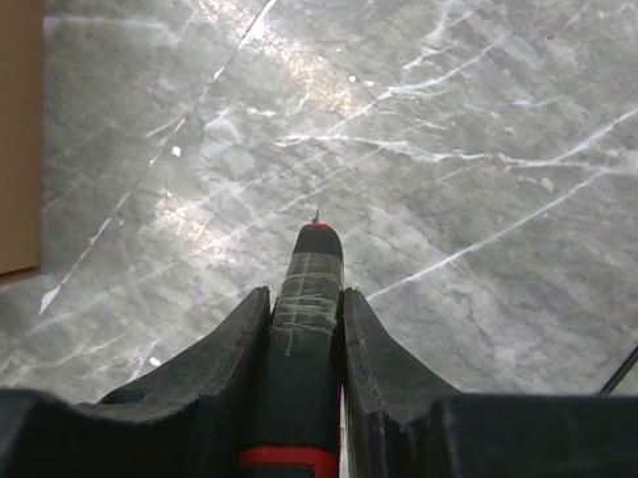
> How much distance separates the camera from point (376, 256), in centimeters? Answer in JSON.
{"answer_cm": 32.4}
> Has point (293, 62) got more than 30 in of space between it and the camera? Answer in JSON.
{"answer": false}
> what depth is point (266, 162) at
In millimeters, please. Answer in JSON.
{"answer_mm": 328}
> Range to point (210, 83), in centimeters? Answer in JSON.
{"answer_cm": 32.8}
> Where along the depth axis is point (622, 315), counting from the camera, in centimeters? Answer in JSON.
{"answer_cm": 30.5}
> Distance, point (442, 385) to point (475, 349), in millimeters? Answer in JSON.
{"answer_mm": 252}
